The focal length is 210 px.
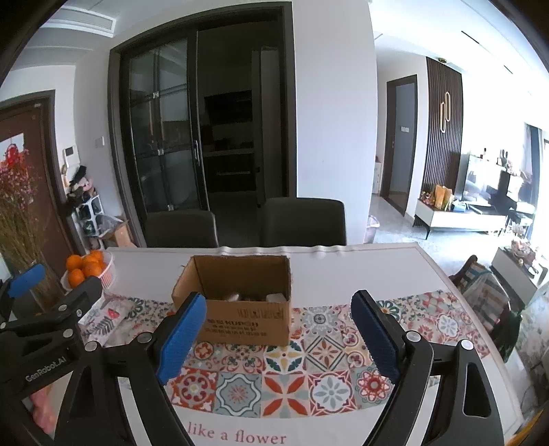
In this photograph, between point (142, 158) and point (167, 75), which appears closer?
point (167, 75)

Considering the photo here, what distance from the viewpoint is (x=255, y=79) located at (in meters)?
1.299

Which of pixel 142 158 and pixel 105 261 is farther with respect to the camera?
pixel 142 158

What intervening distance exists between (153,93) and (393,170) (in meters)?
3.739

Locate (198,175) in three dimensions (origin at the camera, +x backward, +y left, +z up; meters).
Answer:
(-1.553, 0.633, 0.484)

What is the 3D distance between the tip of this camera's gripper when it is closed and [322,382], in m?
0.346

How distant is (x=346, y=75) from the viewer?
109.5cm

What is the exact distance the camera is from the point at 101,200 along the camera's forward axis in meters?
1.522

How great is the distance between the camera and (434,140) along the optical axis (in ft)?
6.191

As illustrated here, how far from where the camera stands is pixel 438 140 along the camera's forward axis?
187.7 centimetres

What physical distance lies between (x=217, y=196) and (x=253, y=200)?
0.716 metres

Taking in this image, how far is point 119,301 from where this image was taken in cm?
46.2

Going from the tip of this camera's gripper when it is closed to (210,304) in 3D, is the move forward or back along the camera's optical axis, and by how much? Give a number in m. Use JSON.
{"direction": "forward", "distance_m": 0.225}

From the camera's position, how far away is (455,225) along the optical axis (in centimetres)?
202.0

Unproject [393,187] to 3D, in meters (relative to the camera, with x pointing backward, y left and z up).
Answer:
(-3.395, -2.120, 0.901)

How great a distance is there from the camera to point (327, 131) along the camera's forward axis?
131.1cm

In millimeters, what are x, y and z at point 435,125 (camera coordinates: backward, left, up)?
(-1789, -1941, 1360)

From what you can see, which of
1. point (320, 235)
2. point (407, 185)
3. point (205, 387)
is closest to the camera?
point (205, 387)

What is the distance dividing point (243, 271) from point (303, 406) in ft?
1.090

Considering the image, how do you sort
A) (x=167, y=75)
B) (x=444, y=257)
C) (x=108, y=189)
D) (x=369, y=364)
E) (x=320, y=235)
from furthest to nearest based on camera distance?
1. (x=444, y=257)
2. (x=108, y=189)
3. (x=167, y=75)
4. (x=320, y=235)
5. (x=369, y=364)

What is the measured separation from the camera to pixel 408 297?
520 millimetres

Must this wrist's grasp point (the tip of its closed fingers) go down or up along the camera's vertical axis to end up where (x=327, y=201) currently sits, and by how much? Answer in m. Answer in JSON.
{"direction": "up", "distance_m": 0.191}

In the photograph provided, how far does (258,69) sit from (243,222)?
1756mm

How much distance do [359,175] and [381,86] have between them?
2743 mm

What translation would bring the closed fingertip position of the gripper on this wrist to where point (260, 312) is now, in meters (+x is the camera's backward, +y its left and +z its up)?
(-0.231, 0.031, -0.099)

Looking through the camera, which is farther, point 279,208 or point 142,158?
point 142,158

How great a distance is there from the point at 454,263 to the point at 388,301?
1967mm
